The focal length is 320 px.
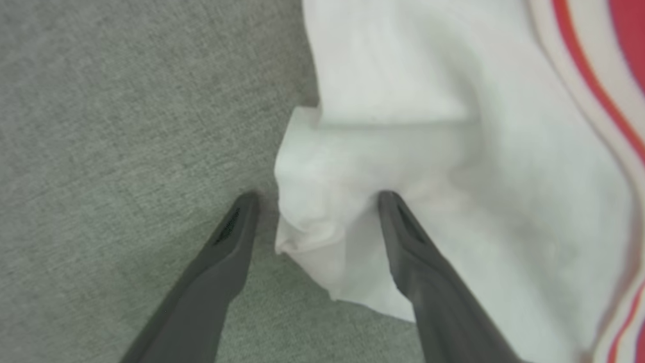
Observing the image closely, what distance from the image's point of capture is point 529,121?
0.082 m

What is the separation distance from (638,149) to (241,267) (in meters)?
0.111

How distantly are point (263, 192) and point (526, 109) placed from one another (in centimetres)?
7.3

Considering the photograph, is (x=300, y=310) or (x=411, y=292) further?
(x=300, y=310)

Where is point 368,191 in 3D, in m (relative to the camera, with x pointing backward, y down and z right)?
(-0.095, 0.003, 0.014)

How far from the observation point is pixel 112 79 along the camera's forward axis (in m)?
0.082

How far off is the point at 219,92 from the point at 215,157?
18 mm

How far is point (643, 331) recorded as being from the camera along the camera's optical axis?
0.104m

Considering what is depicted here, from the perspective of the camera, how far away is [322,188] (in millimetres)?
91

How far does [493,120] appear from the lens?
8.3cm

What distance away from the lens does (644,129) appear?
0.083 m

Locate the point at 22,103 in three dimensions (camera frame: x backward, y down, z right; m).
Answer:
(-0.084, -0.023, -0.087)

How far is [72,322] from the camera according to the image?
0.104 metres

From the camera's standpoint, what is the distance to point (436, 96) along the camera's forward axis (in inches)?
3.32

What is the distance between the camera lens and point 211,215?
91 millimetres

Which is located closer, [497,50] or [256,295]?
[497,50]

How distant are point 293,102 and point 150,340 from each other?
62mm

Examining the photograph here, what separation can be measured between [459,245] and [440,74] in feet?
0.178

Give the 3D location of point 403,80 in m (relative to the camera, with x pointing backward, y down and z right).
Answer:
(-0.082, -0.026, 0.021)

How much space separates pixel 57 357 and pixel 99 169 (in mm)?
81

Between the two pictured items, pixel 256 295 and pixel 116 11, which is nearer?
pixel 116 11
